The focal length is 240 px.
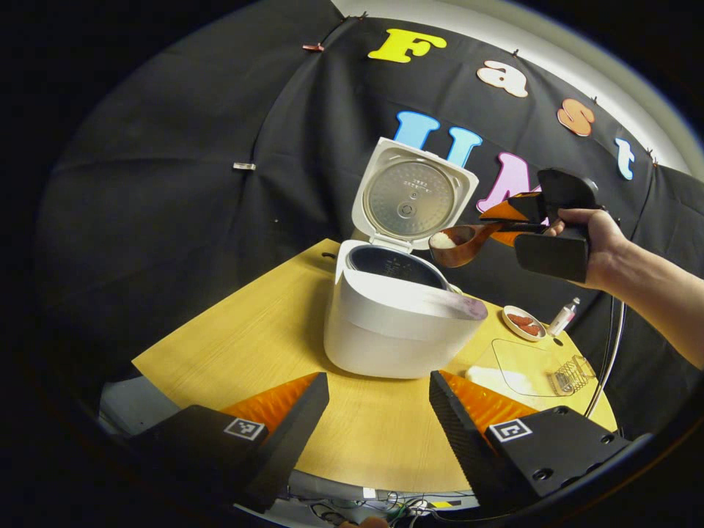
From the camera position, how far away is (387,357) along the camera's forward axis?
0.976 feet

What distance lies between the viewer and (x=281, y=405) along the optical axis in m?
0.10

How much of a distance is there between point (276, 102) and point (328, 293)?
82.8 centimetres

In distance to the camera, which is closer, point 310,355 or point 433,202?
point 310,355

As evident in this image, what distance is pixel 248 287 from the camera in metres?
0.47

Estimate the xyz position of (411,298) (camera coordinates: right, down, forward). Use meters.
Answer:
(0.070, 0.047, 0.268)

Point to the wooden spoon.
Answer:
(463,242)

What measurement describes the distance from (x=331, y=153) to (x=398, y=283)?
0.71 m

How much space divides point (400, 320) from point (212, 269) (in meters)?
0.82

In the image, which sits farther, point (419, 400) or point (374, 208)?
point (374, 208)

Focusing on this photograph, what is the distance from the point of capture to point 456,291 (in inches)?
30.02

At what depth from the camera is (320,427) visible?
23.5 centimetres

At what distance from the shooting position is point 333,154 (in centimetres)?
78.4

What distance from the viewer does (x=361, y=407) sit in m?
0.28

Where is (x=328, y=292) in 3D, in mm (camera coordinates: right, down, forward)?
(-56, 76, 553)

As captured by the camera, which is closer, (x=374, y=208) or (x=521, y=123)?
(x=374, y=208)

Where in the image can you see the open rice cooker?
(394, 323)

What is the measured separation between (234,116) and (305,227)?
1.886 feet

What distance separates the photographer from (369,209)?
486mm
